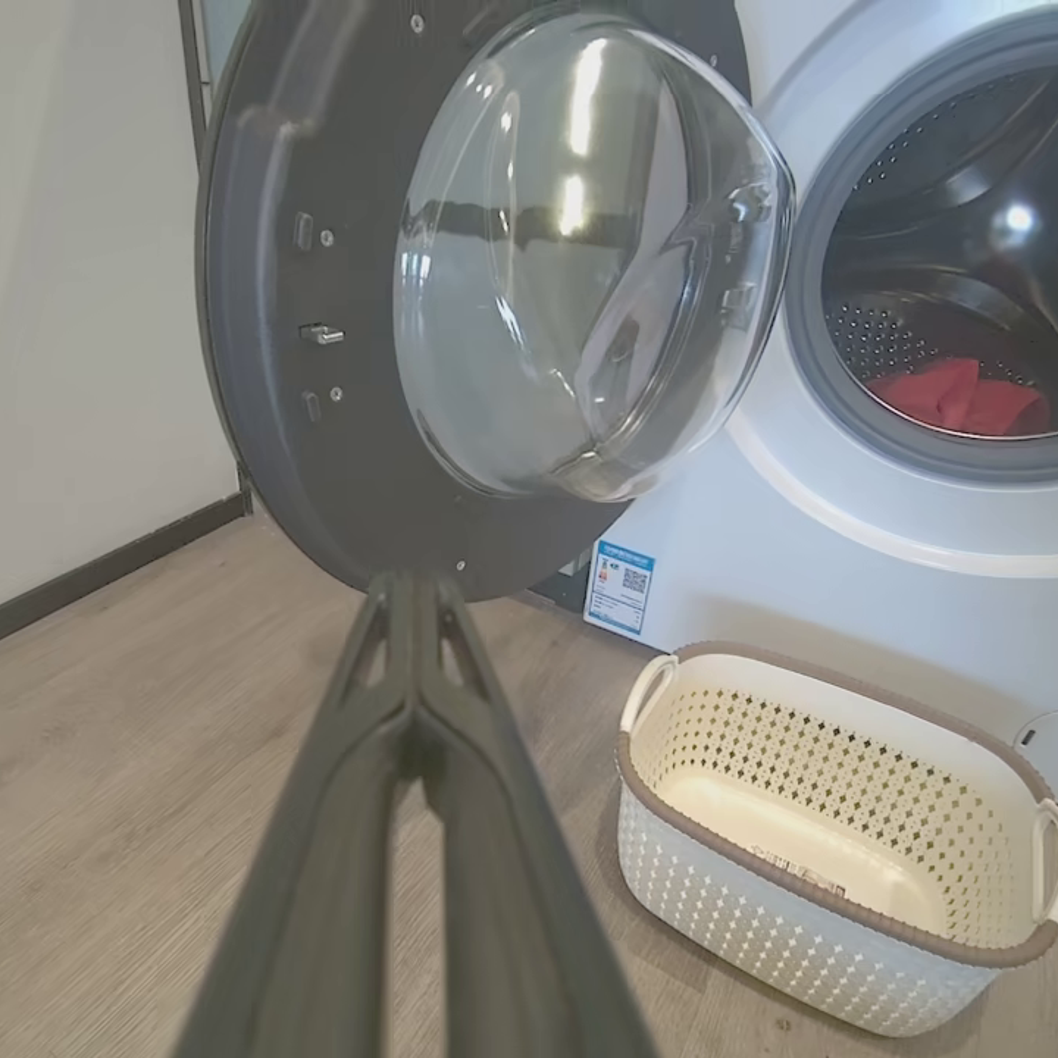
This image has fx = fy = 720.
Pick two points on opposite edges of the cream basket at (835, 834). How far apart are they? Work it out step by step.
Actual size: about 25.6 cm
Edges: (771, 986), (895, 696)
Size in the image = sqrt((895 - 771)^2 + (986 - 696)^2) = 315 px
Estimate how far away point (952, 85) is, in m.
0.500
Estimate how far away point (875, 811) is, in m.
0.636
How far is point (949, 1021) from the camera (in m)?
0.511
